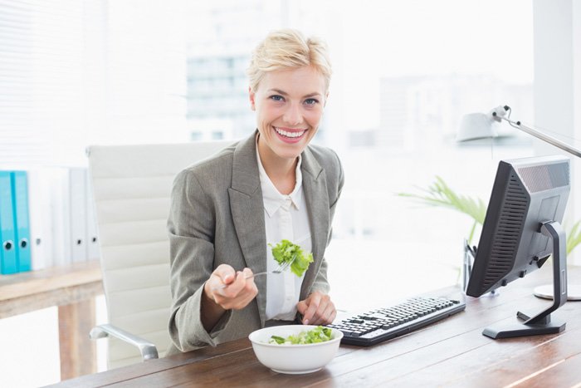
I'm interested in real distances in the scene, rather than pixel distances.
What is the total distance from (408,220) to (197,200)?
5.38m

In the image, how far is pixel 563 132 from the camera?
327 cm

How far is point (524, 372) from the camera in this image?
4.33 feet

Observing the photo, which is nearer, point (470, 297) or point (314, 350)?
point (314, 350)

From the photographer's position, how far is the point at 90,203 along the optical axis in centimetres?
303

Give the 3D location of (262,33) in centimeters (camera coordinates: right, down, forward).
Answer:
(-19, -111, 478)

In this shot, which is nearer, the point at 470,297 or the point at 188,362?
the point at 188,362

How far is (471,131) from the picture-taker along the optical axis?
2229mm

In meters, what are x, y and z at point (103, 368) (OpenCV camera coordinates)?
(-0.85, 0.79, 3.13)

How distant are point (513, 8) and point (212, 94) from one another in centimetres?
245

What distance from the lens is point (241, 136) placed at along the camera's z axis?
5.32 metres

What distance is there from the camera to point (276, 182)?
6.10 ft

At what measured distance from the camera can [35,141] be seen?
2932 millimetres

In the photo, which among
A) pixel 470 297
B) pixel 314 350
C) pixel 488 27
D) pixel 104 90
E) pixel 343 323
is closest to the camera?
pixel 314 350

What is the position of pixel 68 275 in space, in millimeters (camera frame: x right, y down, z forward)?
(-889, 326, 2760)

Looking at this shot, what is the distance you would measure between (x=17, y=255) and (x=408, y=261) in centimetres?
322

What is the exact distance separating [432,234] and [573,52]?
3.35 m

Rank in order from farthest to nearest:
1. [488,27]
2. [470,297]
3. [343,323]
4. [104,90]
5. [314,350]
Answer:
[488,27], [104,90], [470,297], [343,323], [314,350]

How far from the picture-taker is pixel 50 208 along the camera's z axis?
2967 millimetres

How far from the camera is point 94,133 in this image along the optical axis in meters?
3.25

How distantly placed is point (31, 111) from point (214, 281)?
190 cm

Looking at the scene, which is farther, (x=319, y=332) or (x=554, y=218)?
(x=554, y=218)

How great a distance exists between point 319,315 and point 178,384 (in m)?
0.50
